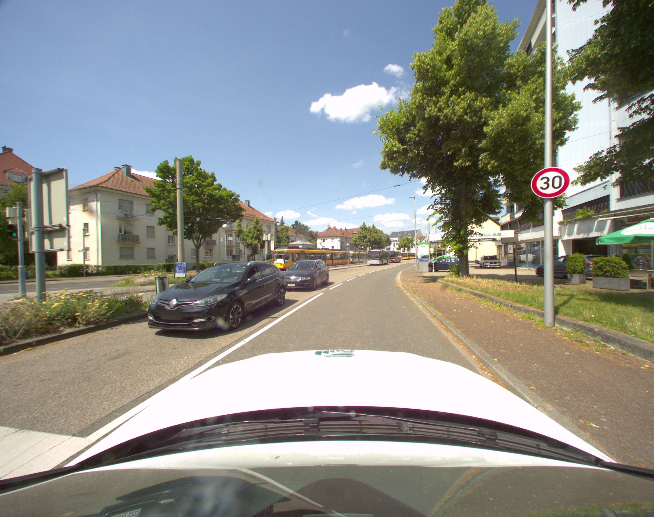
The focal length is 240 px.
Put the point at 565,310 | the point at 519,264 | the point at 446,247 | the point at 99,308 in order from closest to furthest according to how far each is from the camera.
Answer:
the point at 565,310 → the point at 99,308 → the point at 446,247 → the point at 519,264

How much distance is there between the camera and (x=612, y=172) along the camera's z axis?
240 inches

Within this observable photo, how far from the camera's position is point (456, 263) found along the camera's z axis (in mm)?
13655

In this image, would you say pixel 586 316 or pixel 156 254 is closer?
pixel 586 316

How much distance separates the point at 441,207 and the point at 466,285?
4410 mm

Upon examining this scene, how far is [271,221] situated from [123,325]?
5292 centimetres

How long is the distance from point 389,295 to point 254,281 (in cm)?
582

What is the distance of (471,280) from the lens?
11.8 m

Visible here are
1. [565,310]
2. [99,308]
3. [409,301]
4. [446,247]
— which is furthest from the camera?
[446,247]

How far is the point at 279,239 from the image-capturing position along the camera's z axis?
77791 millimetres

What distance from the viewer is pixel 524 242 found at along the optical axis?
28715 millimetres

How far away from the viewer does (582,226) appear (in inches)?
693

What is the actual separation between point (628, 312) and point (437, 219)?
8.19m

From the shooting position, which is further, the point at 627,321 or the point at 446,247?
the point at 446,247

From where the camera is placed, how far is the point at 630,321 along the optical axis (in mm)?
4098

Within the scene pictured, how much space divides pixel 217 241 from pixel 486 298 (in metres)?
43.5

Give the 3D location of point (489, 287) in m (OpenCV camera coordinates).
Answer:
(6.20, 1.17, 9.62)

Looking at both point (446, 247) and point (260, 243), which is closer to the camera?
point (446, 247)

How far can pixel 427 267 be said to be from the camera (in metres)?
24.7

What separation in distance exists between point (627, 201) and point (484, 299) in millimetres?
14018

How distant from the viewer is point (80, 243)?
29.5 meters

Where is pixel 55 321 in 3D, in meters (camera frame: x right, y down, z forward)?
(-5.83, 1.34, 5.18)

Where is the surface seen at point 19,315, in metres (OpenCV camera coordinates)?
(-5.83, 1.09, 4.56)
